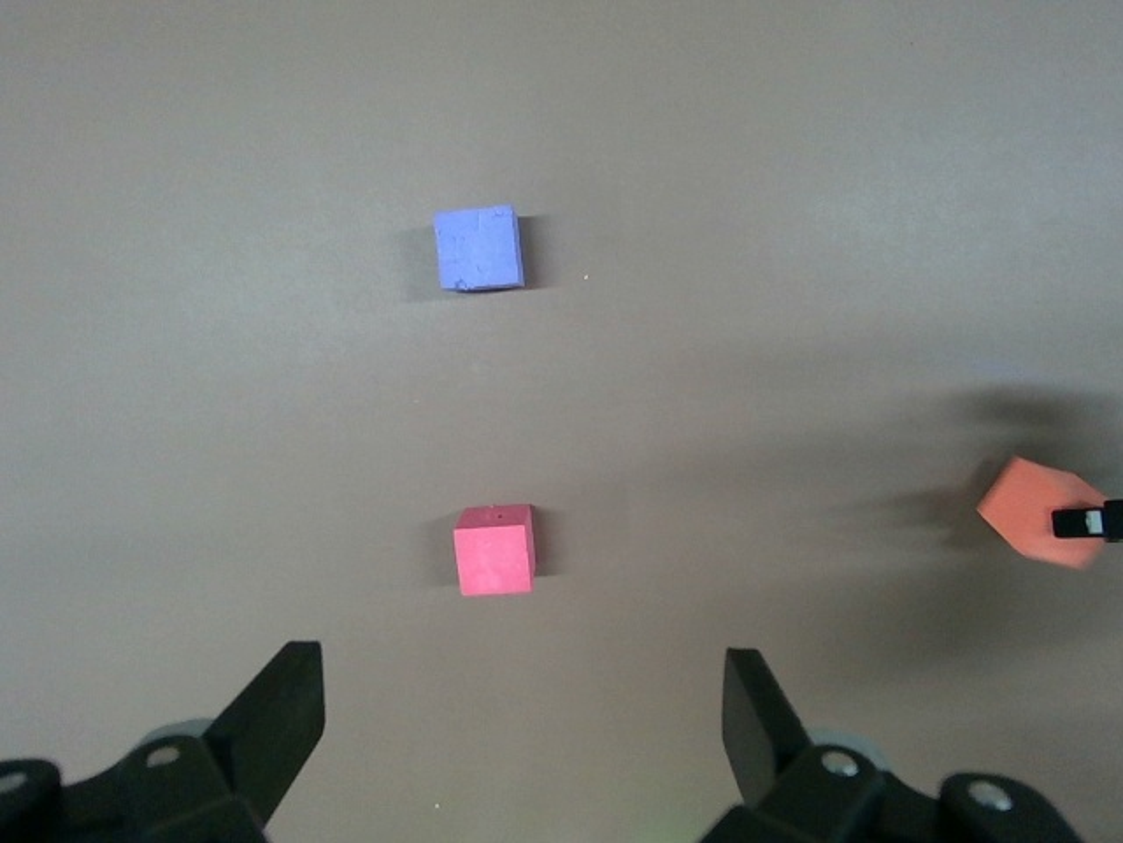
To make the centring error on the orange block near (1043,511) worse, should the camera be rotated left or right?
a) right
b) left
b
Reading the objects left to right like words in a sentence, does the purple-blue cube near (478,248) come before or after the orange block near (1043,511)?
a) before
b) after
a
